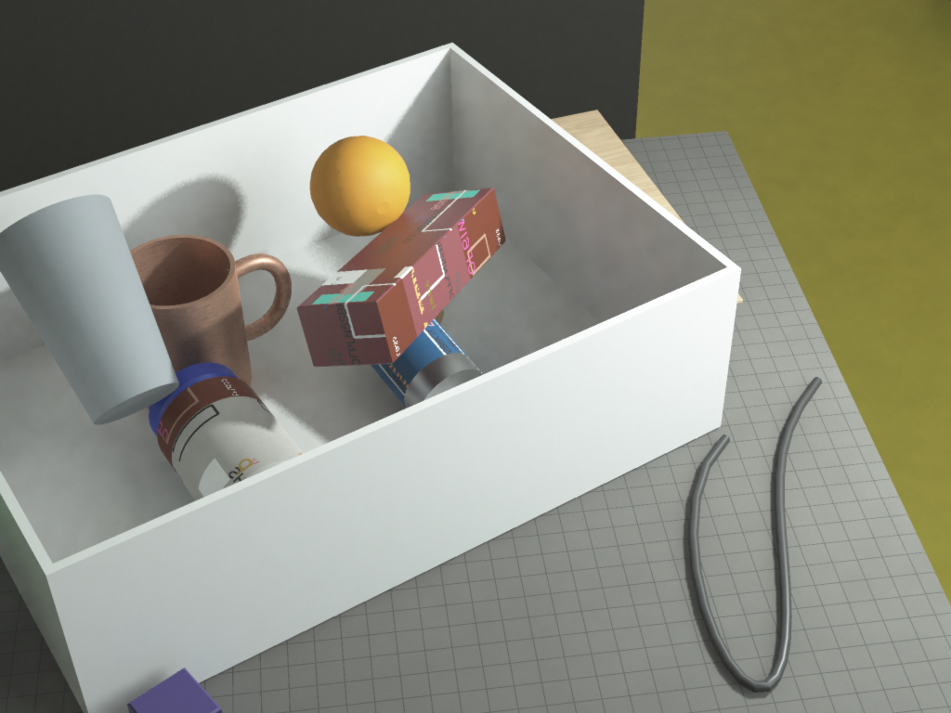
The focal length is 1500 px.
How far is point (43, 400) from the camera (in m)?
0.925
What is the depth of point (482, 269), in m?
1.018
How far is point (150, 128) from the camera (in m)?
1.462
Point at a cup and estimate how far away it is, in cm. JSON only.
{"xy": [88, 305], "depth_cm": 80.1}
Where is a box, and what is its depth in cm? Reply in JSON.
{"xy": [401, 279], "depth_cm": 81.5}
